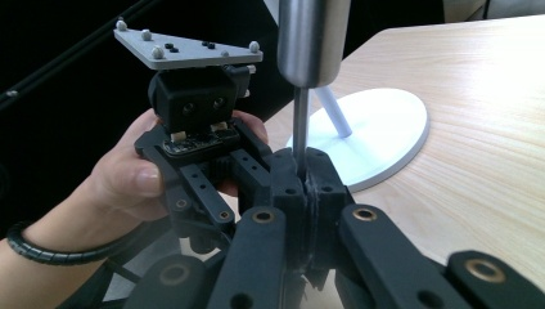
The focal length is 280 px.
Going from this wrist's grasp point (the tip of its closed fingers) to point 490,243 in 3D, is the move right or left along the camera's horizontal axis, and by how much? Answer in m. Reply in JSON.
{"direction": "right", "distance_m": 0.159}

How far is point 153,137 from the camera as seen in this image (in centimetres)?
17.9

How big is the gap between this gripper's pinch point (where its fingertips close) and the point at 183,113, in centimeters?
9.0

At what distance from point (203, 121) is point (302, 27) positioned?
0.122 m

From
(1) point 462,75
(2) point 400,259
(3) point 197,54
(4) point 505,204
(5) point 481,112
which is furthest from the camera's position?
(1) point 462,75

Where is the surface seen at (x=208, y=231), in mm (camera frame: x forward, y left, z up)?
(138, 31, -38)

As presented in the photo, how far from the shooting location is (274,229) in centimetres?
6.7

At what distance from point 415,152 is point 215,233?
0.868 ft

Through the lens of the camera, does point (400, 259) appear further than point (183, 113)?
No

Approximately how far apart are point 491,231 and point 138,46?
0.286 metres

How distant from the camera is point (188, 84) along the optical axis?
16.4 cm

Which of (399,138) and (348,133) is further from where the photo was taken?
(348,133)

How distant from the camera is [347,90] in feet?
1.682

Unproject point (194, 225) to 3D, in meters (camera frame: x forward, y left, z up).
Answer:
(0.138, 0.038, -0.035)

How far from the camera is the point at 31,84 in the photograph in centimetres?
84.9

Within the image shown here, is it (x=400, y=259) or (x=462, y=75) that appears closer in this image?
(x=400, y=259)

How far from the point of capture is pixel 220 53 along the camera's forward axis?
0.170m

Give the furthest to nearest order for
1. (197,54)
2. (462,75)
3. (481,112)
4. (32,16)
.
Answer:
(32,16), (462,75), (481,112), (197,54)

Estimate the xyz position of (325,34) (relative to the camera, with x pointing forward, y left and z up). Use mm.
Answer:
(74, -14, 32)

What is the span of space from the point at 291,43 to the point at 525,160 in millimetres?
280

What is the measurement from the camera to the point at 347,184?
32.3 centimetres

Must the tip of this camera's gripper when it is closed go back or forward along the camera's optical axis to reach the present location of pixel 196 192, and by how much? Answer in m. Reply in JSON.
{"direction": "forward", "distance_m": 0.038}

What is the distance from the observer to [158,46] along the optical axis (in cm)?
15.3

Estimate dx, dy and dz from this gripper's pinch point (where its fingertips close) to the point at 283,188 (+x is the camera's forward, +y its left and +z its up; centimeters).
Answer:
(-2.5, 0.5, -0.4)

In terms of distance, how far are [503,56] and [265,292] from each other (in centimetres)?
45.8

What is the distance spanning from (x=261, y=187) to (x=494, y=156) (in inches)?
9.49

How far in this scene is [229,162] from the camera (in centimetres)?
18.2
